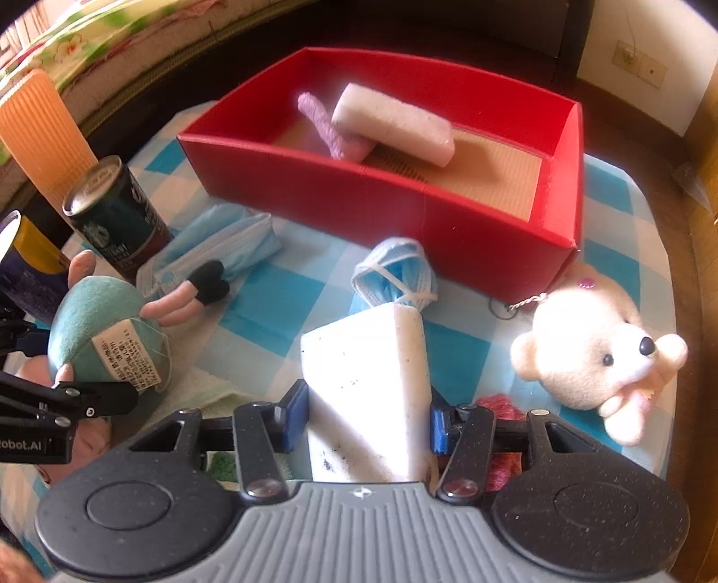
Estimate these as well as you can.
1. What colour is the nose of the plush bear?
The bear's nose is black.
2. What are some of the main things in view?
Box, plush toys, face masks, drink cans, white blocks
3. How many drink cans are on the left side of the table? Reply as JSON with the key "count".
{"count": 2}
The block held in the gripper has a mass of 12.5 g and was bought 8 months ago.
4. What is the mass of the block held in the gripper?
12.5 g
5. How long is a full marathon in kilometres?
About 42.2 kilometres
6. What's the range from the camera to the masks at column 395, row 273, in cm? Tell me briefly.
I'd estimate 17.8 cm.
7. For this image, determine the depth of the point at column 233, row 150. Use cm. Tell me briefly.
Close to 19.7 cm.
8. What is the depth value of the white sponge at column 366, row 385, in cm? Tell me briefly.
Its depth is about 11.6 cm.
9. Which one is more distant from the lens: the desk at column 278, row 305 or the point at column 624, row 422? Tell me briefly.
The desk at column 278, row 305 is farther.
